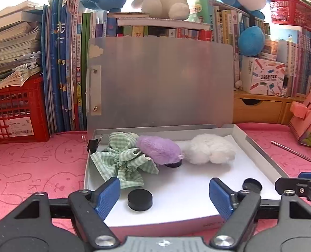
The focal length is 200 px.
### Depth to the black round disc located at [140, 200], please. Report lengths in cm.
Roughly 24.7 centimeters.

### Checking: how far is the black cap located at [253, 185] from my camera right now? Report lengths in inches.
Roughly 11.1 inches.

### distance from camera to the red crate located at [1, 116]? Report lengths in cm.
Roughly 34.8 centimeters.

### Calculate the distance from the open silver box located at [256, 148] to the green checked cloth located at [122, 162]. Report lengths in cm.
Roughly 24.8 centimeters.

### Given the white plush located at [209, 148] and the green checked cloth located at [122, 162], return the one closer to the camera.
The green checked cloth.

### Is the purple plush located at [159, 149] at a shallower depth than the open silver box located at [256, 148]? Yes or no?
Yes.

